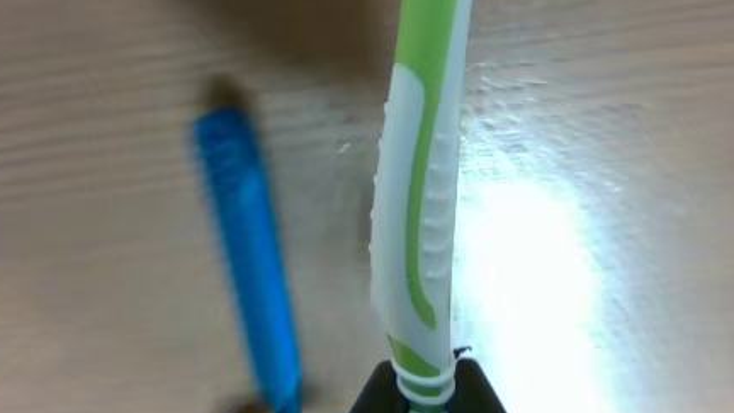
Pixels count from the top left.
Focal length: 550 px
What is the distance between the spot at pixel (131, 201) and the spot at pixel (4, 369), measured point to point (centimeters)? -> 7.6 cm
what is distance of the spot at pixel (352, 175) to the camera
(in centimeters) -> 13.0 cm
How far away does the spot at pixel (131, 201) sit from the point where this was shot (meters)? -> 0.136 m
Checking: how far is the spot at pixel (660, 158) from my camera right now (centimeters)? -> 12.4 cm
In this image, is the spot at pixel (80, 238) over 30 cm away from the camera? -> no
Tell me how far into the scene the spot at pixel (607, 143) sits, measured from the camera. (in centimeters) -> 12.2 cm
